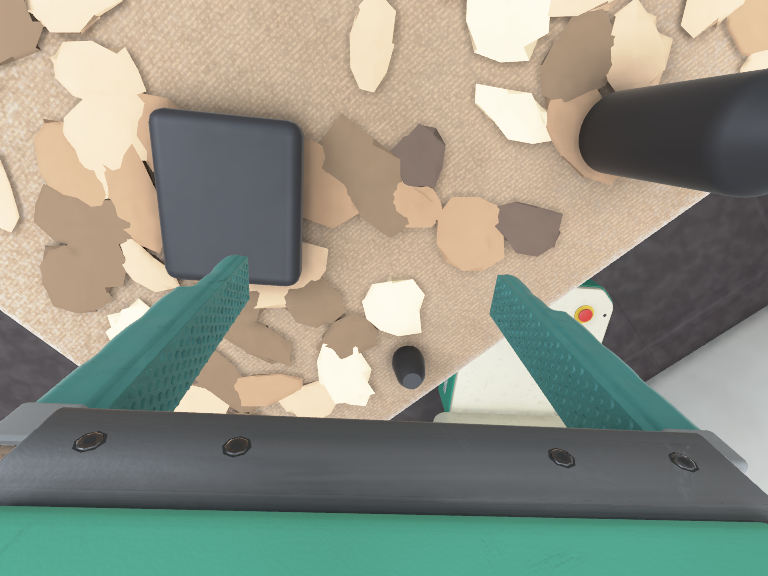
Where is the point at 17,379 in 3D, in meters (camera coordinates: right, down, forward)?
(-1.095, 0.273, 1.176)

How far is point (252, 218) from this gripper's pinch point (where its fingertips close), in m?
0.122

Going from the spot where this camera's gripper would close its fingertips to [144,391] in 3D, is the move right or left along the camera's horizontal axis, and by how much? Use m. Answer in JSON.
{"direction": "left", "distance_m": 0.058}

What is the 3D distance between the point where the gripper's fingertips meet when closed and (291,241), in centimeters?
10.5

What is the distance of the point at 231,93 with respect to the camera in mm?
273

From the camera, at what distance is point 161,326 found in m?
0.124

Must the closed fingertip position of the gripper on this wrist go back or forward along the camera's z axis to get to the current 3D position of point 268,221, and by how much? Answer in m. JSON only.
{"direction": "forward", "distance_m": 0.071}

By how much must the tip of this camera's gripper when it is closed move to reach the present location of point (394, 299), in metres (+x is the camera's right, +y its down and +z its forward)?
(0.014, 0.011, 0.126)

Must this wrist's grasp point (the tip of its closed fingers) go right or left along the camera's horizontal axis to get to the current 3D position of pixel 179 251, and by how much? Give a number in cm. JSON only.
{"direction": "left", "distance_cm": 14.2}

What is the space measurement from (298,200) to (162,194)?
0.300ft

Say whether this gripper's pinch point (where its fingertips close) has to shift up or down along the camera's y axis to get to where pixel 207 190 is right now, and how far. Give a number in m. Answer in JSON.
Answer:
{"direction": "up", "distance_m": 0.066}

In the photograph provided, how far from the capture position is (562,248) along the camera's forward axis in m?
0.329

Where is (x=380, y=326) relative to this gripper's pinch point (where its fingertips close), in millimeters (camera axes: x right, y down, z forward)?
(2, 34, 135)

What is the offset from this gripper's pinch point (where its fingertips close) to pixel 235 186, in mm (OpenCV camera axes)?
(-96, -69, 61)

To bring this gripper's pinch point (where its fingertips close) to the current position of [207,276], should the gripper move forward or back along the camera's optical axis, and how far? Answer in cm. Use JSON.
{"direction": "back", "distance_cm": 4.1}

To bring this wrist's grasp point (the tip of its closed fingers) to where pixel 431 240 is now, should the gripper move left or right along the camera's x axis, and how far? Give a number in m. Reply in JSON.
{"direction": "right", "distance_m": 0.044}

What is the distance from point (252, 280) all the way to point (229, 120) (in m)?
0.111

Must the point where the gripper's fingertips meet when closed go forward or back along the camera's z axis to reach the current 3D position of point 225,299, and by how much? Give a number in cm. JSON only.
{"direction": "back", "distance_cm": 4.1}

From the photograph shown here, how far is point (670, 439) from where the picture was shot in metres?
0.080

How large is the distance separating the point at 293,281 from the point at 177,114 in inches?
5.24
